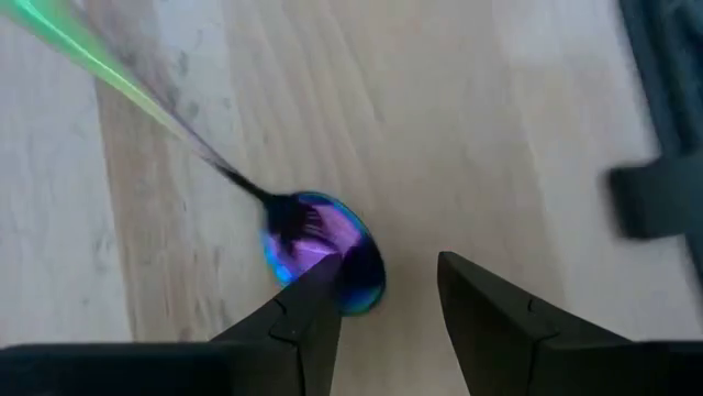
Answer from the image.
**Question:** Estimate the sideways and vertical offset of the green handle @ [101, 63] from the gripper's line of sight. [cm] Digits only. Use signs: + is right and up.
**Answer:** (-9.9, +5.9)

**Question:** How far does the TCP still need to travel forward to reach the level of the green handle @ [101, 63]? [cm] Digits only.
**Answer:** 3.5

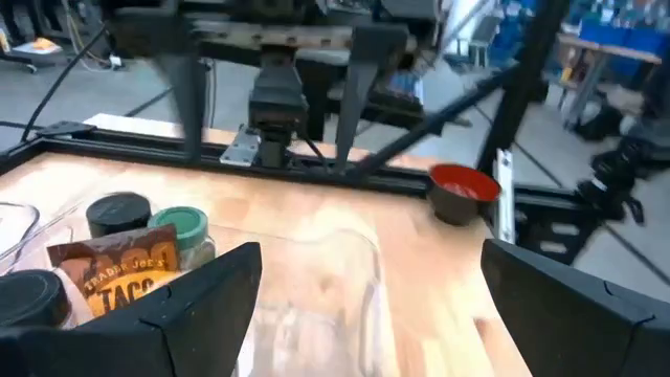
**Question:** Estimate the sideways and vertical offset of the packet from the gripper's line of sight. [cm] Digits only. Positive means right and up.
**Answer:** (-16.7, -8.3)

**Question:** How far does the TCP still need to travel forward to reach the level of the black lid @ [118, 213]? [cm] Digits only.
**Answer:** 14.5

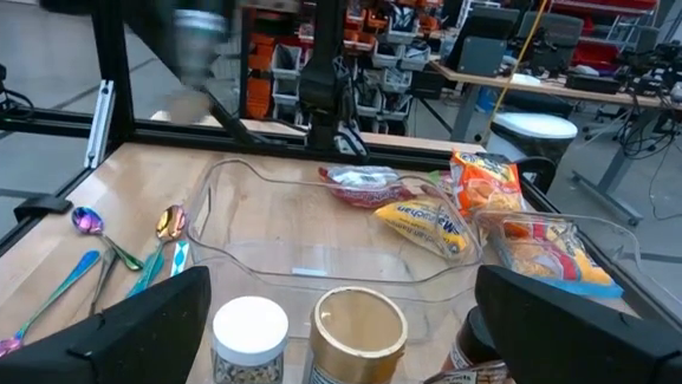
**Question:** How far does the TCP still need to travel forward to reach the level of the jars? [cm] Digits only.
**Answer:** 7.0

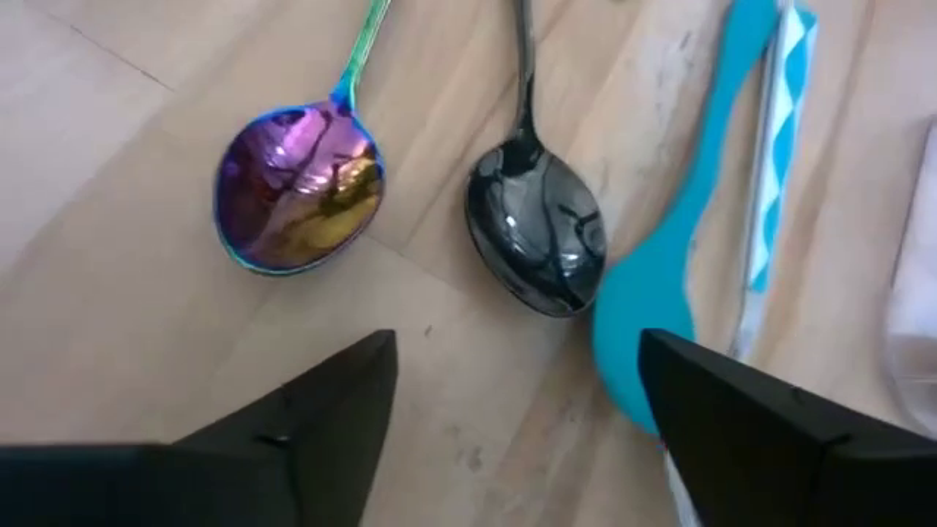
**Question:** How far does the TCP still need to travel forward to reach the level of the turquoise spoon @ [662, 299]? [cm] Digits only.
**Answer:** 2.3

